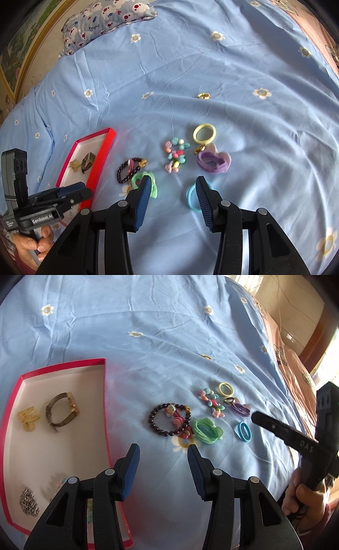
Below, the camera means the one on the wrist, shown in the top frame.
The surface at (158, 127) or the surface at (131, 230), which one's closer?
The surface at (131, 230).
depth check: the surface at (123, 115) beyond the surface at (268, 133)?
Yep.
Find the distance between the surface at (177, 36) and the camera.
Around 35.8 centimeters.
Distance from camera: which is greater, the surface at (239, 176) or the surface at (163, 133)?
The surface at (163, 133).
Now find how far the surface at (239, 176) is from the surface at (163, 133).
Around 16.4 centimeters.
